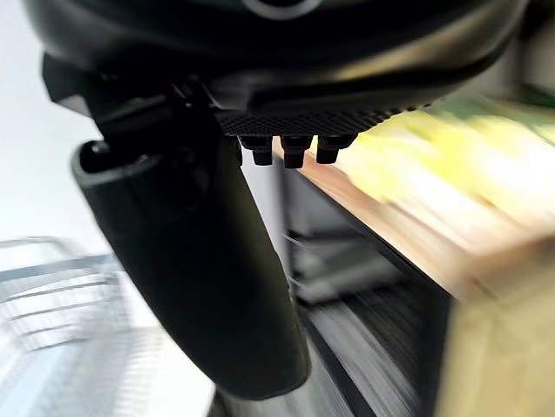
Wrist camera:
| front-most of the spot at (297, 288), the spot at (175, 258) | The spot at (175, 258). |
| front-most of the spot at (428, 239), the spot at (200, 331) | The spot at (200, 331). |
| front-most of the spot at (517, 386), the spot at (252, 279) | The spot at (252, 279). |
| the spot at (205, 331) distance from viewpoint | 71 millimetres. |
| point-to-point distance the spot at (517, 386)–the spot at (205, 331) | 548 millimetres. |
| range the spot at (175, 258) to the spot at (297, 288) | 935 millimetres. |
